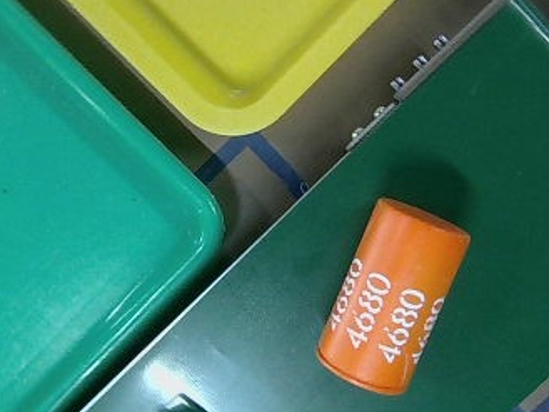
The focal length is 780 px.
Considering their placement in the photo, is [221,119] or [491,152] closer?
[491,152]

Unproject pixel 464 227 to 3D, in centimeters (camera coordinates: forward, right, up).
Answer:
(36.9, 9.2, -1.0)

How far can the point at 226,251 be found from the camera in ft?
1.483

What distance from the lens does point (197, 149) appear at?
44.8 cm

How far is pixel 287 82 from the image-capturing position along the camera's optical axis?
0.409 meters

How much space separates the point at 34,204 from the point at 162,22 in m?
0.127

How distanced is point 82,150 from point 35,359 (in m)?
0.126

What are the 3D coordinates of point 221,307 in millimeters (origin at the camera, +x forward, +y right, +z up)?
(385, -26, -50)

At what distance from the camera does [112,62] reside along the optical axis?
1.466 ft

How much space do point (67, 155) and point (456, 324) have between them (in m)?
0.237

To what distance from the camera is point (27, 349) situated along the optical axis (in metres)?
0.468

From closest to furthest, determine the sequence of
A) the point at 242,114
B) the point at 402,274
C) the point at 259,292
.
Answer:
the point at 402,274, the point at 259,292, the point at 242,114

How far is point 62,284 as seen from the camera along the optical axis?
1.514 feet

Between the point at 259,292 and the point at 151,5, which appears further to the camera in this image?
the point at 151,5

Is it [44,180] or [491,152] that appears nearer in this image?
[491,152]

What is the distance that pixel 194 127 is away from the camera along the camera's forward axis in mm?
447

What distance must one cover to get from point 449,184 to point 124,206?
19.0cm

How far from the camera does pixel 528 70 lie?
1.177 ft

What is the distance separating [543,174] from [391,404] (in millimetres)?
135

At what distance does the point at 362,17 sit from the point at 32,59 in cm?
18.7

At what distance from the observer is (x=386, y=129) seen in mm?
367

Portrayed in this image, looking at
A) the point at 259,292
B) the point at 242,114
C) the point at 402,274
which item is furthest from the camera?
the point at 242,114

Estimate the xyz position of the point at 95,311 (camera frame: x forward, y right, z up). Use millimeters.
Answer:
(462, -103, -61)
